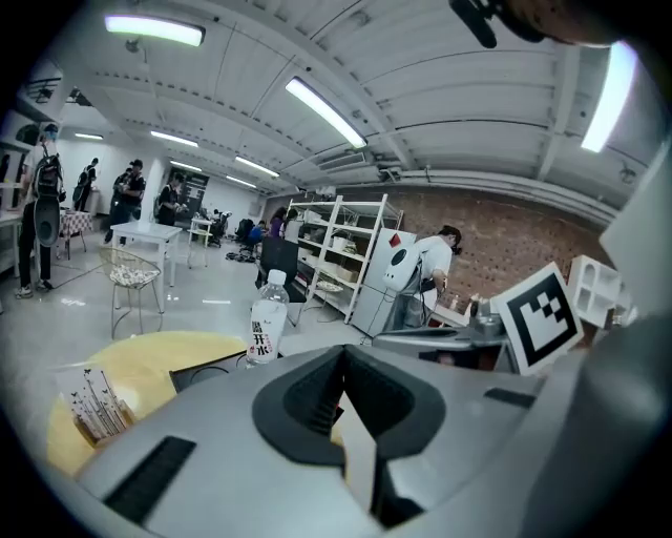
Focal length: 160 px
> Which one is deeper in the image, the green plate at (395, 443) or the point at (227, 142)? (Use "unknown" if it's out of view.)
unknown
